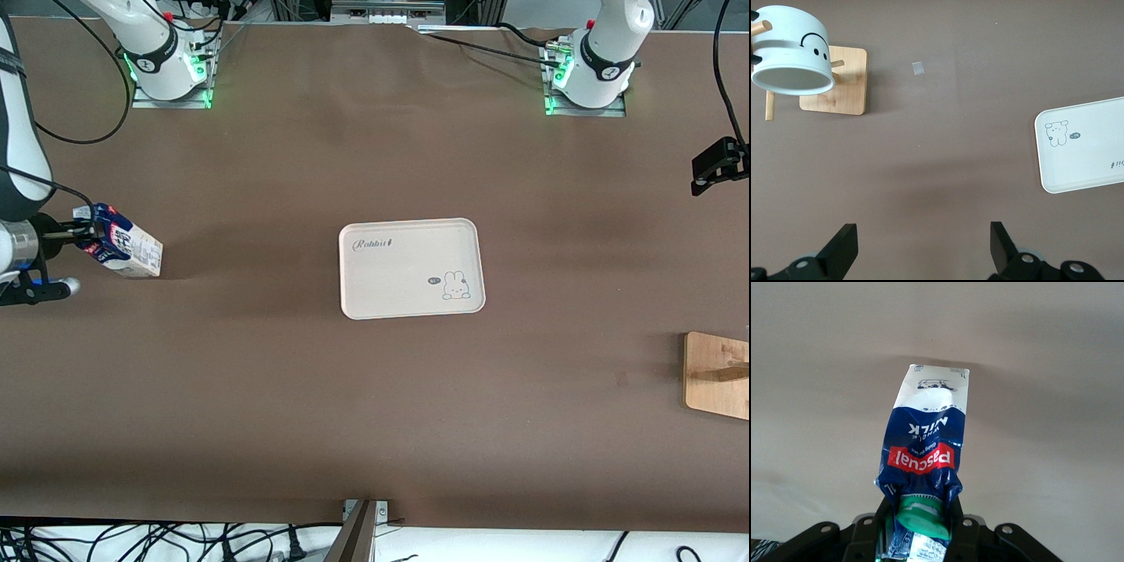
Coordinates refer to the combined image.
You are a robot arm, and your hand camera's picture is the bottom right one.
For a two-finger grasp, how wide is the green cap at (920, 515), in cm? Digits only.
2.7
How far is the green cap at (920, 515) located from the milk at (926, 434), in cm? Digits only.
6.0
